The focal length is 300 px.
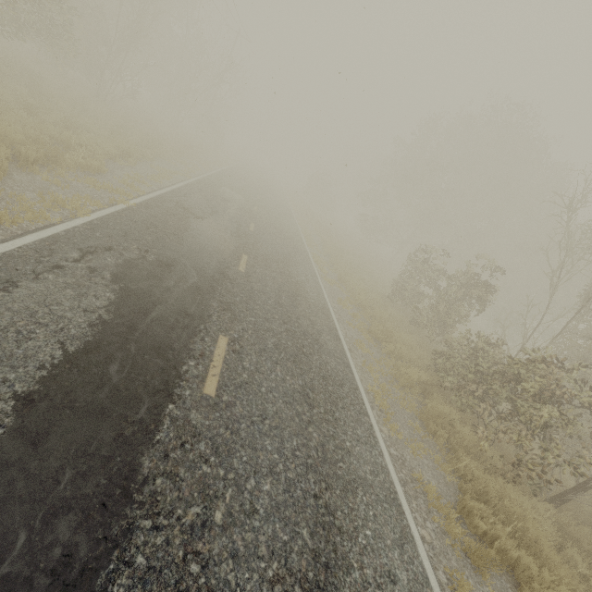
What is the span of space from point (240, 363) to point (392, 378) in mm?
5762

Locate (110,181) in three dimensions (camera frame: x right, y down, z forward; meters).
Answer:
(-5.99, -3.69, 9.56)

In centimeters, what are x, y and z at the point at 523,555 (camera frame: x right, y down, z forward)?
(397, 453, 517)

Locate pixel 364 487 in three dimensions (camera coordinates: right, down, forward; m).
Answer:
(1.07, 2.95, 4.58)

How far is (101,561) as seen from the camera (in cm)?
231

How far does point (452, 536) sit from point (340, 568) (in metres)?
2.94

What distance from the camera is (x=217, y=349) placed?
520cm

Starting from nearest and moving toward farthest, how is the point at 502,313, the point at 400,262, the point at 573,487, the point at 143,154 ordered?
the point at 573,487
the point at 143,154
the point at 502,313
the point at 400,262

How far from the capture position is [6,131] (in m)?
6.89

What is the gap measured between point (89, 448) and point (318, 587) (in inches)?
107

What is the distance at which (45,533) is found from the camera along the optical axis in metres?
2.28

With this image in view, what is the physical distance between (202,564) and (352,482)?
2.56m

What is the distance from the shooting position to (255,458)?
384cm

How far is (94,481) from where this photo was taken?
2707mm

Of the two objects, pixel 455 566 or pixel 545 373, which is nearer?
pixel 455 566

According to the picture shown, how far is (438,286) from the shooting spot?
16.4 meters

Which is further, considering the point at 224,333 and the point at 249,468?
the point at 224,333

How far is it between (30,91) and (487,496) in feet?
65.3

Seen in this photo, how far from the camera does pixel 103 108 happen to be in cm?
1770

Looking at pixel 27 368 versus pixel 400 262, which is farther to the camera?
pixel 400 262

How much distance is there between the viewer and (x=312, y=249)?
753 inches

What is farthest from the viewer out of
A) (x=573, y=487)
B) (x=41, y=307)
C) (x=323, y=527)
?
(x=573, y=487)

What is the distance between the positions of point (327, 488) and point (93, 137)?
14061mm
